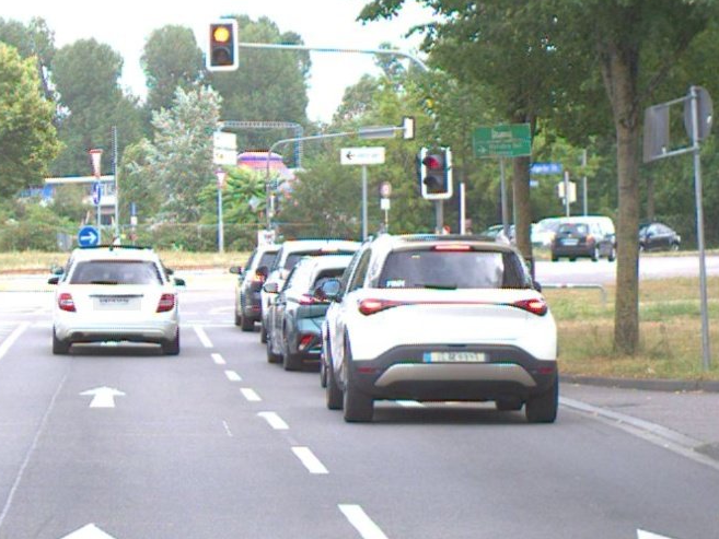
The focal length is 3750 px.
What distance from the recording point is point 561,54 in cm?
5141

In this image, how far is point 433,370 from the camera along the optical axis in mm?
31850

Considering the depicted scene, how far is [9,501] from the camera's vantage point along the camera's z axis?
22.2 meters

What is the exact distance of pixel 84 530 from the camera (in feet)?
66.2

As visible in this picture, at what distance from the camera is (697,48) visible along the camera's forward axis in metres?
42.8
